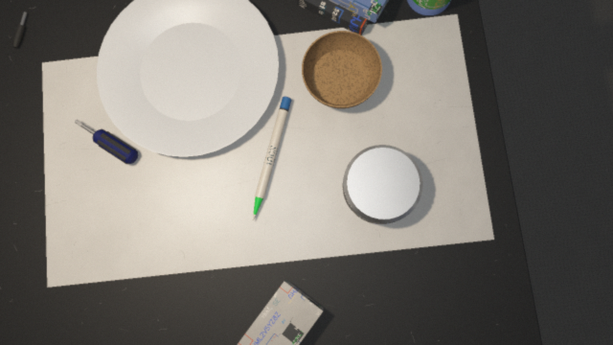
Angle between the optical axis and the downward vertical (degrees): 9
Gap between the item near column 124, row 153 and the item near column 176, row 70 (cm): 0.8
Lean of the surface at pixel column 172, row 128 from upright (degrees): 70
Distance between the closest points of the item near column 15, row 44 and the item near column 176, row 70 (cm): 10.8
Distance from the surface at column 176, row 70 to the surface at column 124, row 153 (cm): 11.6
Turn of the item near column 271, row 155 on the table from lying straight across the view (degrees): 75
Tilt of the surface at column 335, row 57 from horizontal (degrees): 0
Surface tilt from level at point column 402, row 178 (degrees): 0
